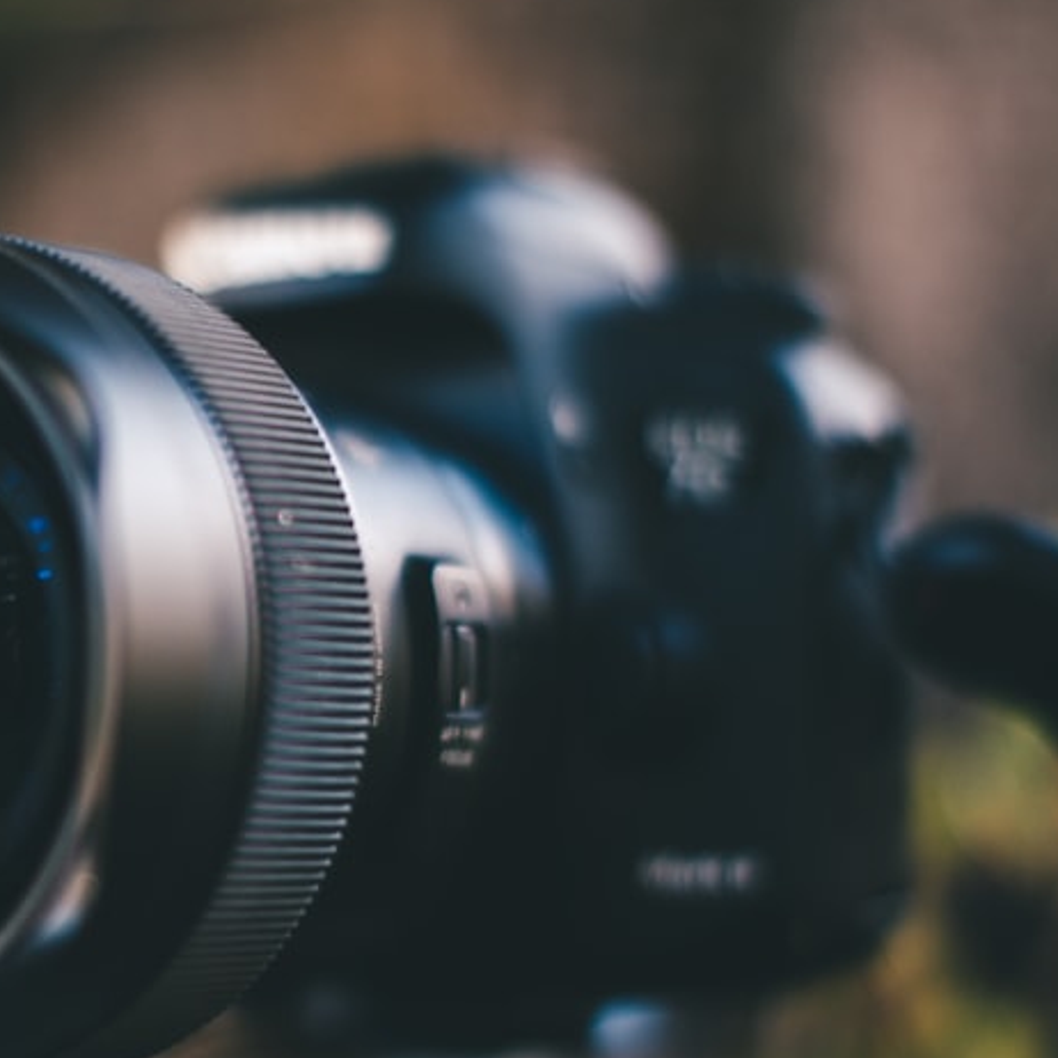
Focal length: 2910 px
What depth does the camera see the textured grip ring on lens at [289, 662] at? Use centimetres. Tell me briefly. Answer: Somewhere near 33 cm.
